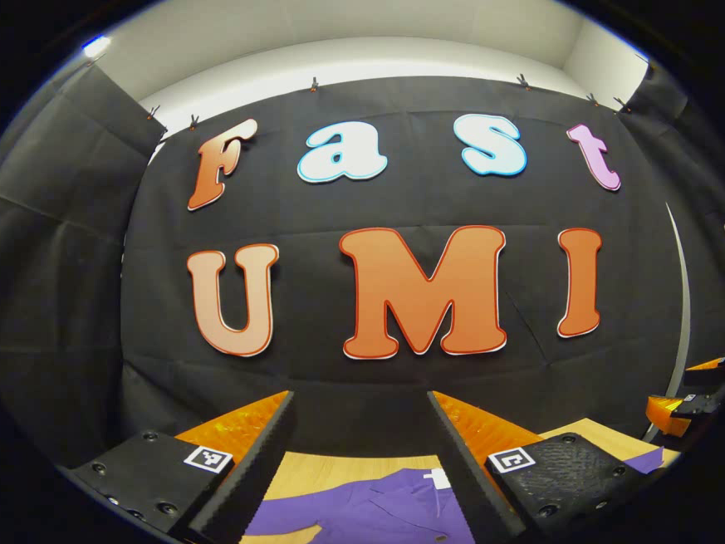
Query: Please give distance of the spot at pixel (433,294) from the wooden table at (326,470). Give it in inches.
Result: 17.4 in.
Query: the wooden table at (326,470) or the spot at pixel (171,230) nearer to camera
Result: The wooden table at (326,470).
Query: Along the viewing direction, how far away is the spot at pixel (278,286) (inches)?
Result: 19.1 in.
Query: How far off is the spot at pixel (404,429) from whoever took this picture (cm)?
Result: 43.5 cm.
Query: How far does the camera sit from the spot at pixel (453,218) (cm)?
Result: 45.6 cm.
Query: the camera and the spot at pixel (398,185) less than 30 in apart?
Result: Yes.
